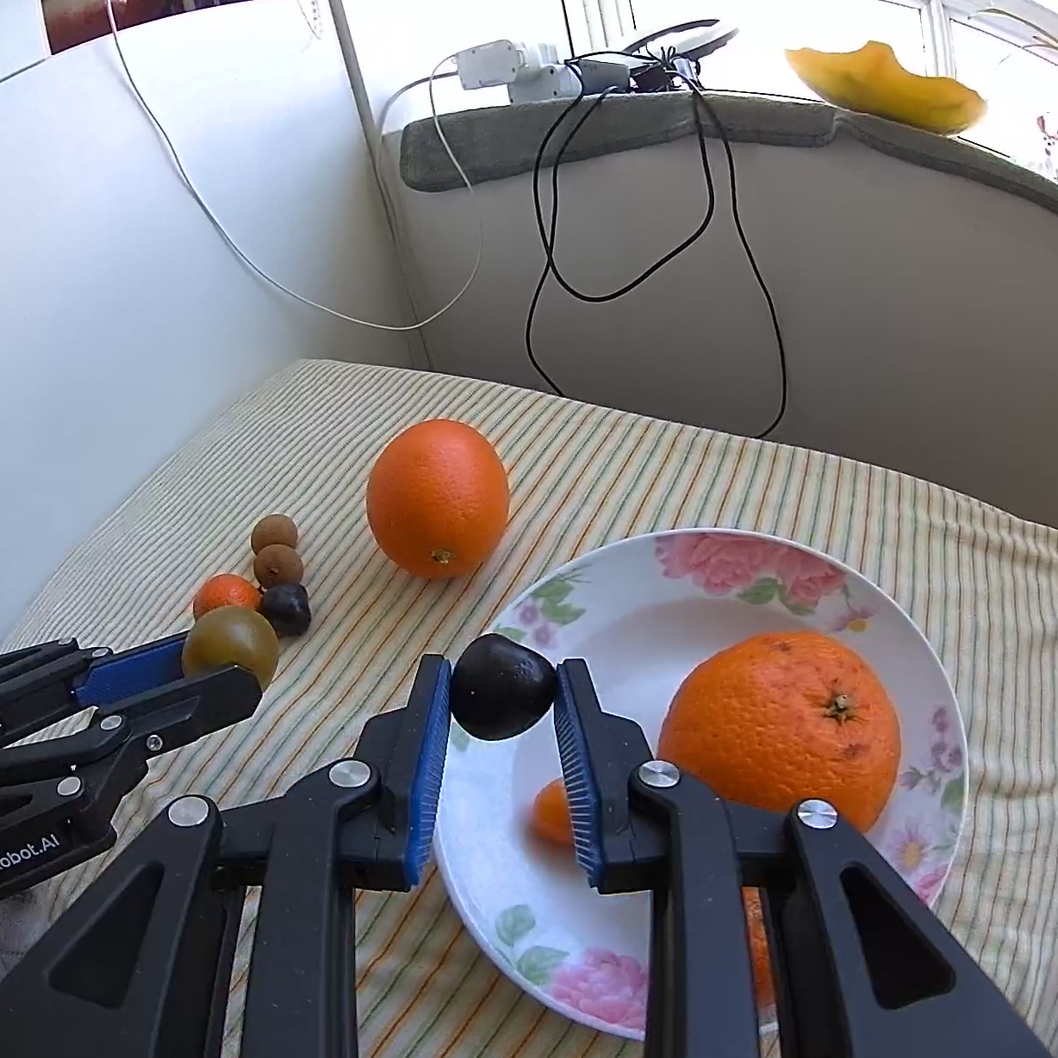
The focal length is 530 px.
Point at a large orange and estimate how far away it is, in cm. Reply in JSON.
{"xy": [438, 482], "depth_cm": 21.0}
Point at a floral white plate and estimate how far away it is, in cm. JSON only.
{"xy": [644, 606], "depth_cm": 19.2}
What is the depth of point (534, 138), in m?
0.362
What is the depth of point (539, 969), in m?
0.105
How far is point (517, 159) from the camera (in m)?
0.385
